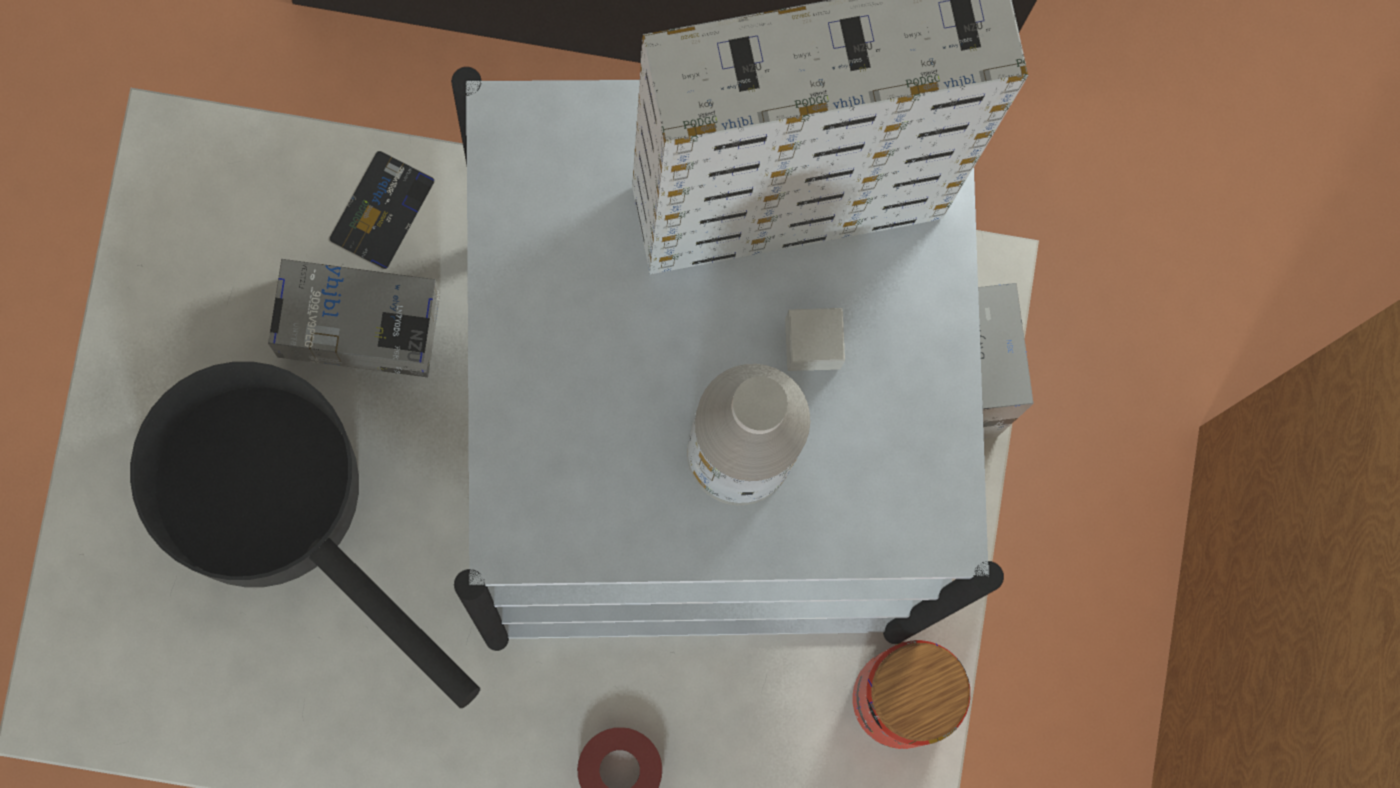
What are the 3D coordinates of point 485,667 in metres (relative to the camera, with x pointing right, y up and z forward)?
(-0.171, -0.218, 2.118)

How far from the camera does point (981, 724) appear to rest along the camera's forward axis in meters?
2.90

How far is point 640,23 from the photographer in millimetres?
2856

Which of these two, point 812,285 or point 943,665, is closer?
point 812,285

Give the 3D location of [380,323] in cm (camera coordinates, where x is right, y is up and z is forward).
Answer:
(-25.2, 5.6, 209.2)

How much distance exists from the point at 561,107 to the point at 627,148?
4.9 cm

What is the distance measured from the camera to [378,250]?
7.110 ft

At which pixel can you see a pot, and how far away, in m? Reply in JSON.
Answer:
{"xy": [264, 494], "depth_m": 2.129}

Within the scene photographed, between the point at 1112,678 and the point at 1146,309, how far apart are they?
416 millimetres

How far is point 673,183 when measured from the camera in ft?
4.68

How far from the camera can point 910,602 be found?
6.442 feet

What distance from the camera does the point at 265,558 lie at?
2.12 metres

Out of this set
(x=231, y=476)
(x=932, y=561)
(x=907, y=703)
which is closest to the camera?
(x=932, y=561)

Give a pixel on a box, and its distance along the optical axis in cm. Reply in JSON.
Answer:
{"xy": [354, 318], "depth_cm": 209.1}

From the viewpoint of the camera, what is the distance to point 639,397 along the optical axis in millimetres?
1647

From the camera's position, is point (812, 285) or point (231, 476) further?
point (231, 476)

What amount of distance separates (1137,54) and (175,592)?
140.5 centimetres

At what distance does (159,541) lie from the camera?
2.03 m

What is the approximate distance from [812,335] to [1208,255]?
1469mm
